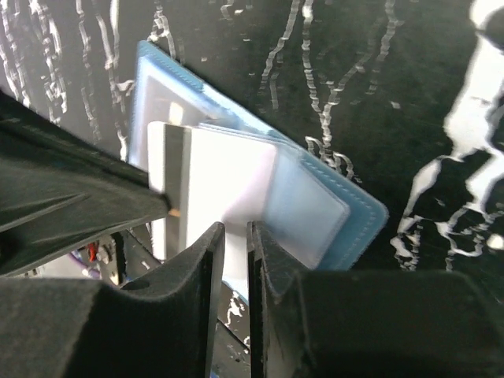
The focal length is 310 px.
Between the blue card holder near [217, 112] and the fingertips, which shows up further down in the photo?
In the photo, the fingertips appear further down.
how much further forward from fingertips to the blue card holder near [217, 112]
Around 3.6 cm to go.
